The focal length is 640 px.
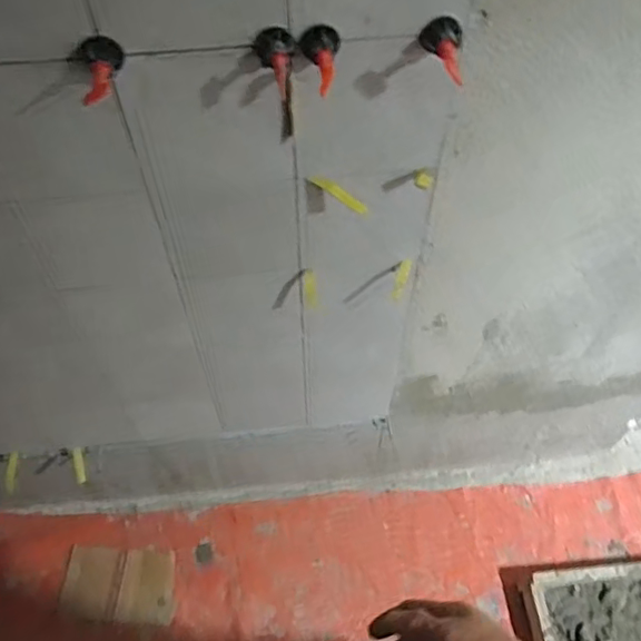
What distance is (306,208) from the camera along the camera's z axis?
2.246ft

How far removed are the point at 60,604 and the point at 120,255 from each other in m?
0.963

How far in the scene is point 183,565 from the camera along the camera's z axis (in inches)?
55.40

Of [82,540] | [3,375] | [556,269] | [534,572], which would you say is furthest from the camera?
[82,540]

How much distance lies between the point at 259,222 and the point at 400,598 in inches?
38.83

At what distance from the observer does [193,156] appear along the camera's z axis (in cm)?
63.0

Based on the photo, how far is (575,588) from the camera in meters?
1.337

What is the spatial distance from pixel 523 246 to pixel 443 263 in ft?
0.341

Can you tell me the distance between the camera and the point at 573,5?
551 mm

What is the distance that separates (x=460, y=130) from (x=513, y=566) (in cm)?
106.0

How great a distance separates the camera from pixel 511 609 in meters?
1.352

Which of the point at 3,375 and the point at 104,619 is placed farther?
the point at 104,619

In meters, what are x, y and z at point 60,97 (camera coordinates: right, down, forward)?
(-0.224, -0.192, 0.548)

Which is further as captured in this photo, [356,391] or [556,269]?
[356,391]

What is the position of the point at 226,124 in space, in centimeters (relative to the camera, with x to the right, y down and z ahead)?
(-8.9, -18.7, 60.4)

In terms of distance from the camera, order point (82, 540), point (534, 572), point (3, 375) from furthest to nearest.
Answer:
point (82, 540) > point (534, 572) > point (3, 375)

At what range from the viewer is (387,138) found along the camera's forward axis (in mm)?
623

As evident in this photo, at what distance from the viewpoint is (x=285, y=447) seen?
4.213 feet

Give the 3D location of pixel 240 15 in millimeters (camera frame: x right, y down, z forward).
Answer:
(-64, -245, 511)

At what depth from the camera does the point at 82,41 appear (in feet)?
1.660

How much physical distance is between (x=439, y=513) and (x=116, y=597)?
2.381ft

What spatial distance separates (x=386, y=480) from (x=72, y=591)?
2.406 ft

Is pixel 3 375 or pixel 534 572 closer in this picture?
pixel 3 375
